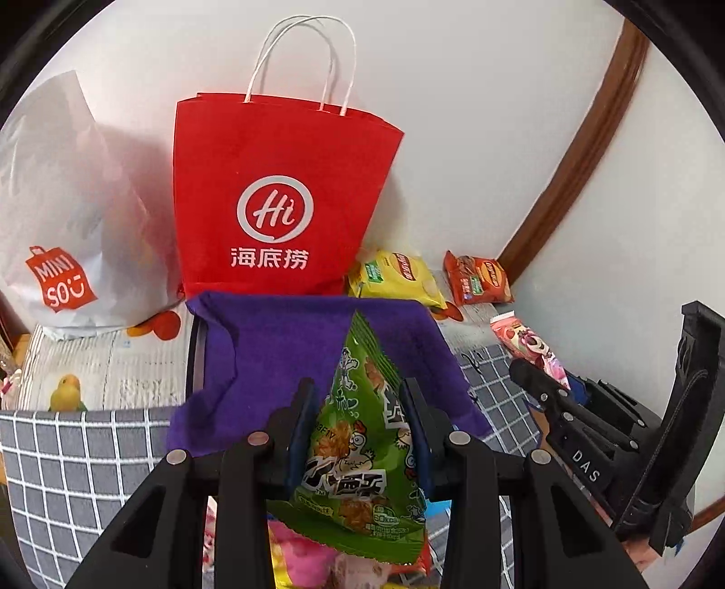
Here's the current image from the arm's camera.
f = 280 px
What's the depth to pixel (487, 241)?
0.586 m

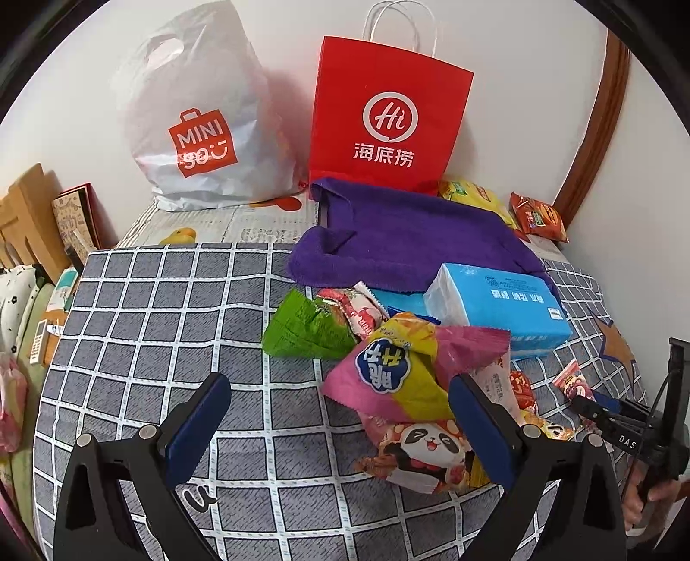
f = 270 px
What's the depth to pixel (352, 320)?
0.205 m

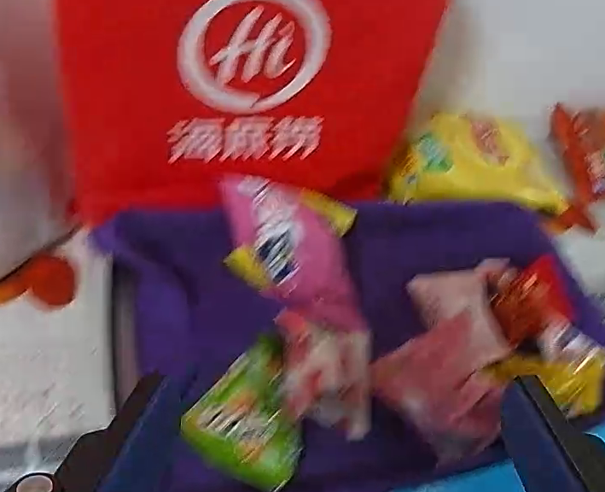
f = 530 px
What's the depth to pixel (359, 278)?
0.377 m

